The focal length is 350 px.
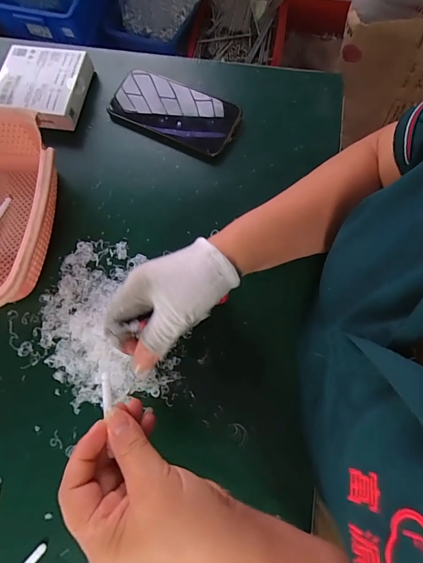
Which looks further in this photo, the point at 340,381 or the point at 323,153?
the point at 323,153

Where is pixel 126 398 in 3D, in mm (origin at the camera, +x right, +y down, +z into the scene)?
(-81, 112, 351)

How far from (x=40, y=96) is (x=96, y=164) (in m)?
0.102

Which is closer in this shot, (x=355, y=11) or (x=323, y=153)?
(x=323, y=153)

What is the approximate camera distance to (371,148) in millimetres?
330

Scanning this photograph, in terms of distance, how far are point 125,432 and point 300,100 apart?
0.418 metres

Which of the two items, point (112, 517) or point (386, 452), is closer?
point (386, 452)

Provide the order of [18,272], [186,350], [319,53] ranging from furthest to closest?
[319,53] → [186,350] → [18,272]

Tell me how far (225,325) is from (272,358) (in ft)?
0.193

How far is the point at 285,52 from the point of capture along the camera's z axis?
3.902 ft

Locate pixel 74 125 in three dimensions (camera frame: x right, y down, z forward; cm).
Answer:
(-17.0, -19.4, 43.2)

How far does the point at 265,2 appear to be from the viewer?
1119 mm

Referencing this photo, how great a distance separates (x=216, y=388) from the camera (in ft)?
1.181

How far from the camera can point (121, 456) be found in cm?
25.2

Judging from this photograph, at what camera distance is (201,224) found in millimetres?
399

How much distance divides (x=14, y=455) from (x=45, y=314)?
13.4 cm

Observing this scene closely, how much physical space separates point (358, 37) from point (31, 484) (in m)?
0.900

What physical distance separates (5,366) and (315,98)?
0.472 metres

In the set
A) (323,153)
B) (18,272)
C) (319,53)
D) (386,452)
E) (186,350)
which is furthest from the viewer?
(319,53)

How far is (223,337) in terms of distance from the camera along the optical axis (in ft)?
1.206

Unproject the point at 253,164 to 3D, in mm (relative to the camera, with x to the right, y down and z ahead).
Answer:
(51, -141, 412)

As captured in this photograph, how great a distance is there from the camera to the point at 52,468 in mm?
352

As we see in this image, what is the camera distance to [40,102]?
1.354 ft
